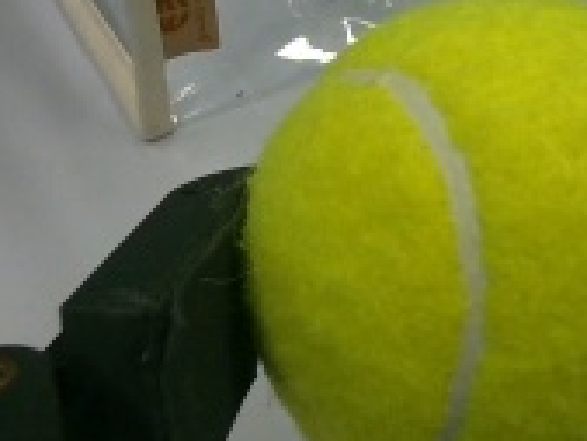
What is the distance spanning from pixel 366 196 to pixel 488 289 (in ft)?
0.040

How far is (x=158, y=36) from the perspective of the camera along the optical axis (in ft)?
0.741

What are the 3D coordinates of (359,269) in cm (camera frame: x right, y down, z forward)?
(0.5, 0.4, 6.0)

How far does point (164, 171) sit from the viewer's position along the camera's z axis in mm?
247

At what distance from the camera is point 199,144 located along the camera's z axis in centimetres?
25.2

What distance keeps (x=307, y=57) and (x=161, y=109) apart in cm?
5.8

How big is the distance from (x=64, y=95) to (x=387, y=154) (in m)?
0.230

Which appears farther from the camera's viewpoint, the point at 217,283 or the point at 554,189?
the point at 217,283

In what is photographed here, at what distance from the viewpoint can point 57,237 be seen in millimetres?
235

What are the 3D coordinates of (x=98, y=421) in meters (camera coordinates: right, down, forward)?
(-0.016, 0.017, 0.070)

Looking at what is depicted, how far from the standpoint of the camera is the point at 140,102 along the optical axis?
9.52 inches

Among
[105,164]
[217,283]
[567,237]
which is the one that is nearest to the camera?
[567,237]

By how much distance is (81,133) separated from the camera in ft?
0.849

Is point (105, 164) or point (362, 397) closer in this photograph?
point (362, 397)

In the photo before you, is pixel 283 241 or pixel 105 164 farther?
pixel 105 164

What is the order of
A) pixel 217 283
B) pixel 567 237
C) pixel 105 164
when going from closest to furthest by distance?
pixel 567 237 → pixel 217 283 → pixel 105 164

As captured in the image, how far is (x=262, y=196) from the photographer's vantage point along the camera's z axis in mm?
73

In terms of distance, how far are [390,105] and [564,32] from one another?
0.017 meters

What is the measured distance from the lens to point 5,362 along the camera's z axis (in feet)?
0.235

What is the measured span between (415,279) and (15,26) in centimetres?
27.0

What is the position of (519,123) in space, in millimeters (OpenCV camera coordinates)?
(17, -7, 55)

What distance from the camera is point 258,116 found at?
0.258 metres
